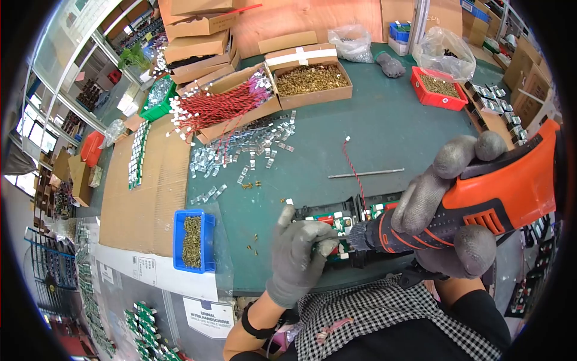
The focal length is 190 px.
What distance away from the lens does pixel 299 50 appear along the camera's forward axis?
441 mm

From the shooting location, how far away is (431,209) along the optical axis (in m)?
0.09

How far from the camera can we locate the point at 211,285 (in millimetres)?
360

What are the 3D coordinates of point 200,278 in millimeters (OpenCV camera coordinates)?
(-212, 260, 370)

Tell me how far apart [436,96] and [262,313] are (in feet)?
2.27

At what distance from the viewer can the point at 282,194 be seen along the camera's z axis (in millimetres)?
416

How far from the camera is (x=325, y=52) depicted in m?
0.44

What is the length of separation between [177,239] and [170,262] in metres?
0.11

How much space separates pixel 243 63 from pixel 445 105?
2.523 feet

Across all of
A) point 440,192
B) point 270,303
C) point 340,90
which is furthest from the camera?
point 340,90

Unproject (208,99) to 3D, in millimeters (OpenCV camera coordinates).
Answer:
(-201, -191, 427)

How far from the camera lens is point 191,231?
1.310 ft

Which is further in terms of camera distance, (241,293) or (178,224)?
(178,224)

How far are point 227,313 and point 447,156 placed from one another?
47.8 cm

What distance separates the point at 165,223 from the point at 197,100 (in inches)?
14.04

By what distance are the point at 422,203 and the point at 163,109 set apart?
2.606 ft

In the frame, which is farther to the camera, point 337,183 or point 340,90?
point 340,90

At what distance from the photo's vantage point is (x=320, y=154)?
1.411 ft

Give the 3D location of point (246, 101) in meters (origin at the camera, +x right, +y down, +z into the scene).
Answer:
(-0.099, -0.184, 0.444)

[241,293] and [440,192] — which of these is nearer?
[440,192]

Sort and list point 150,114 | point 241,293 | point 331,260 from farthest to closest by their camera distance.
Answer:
point 150,114, point 241,293, point 331,260

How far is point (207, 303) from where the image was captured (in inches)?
13.41

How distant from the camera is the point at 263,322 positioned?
0.23 meters
